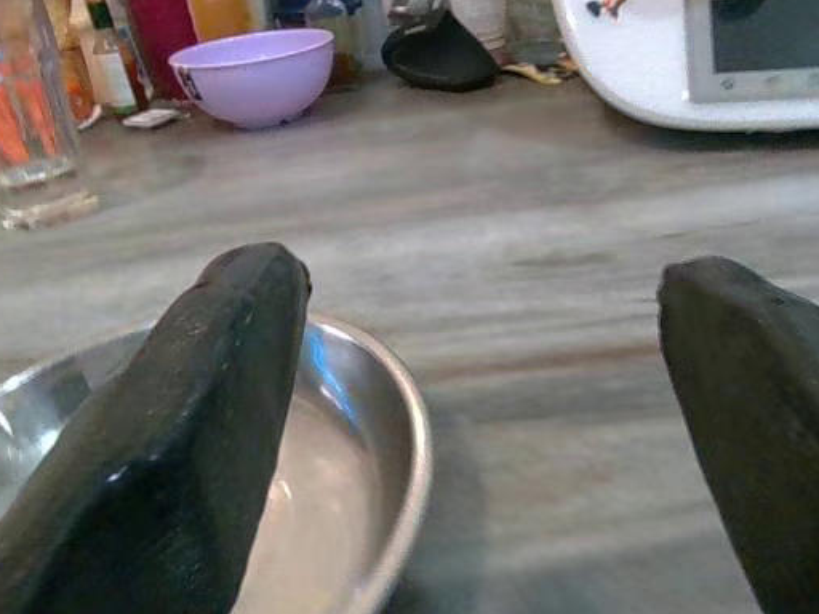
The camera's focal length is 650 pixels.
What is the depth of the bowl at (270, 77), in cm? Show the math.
Real size ≈ 11.5 cm
Edges: (188, 93), (330, 67)
Size in pixels = √((330 - 188)² + (93 - 67)²) = 144 px
Distance = focal length × real size / size in pixels = 650 × 11.5 / 144 = 51.9 cm
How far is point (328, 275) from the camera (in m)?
0.314
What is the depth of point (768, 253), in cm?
28.9
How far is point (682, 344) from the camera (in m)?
0.096
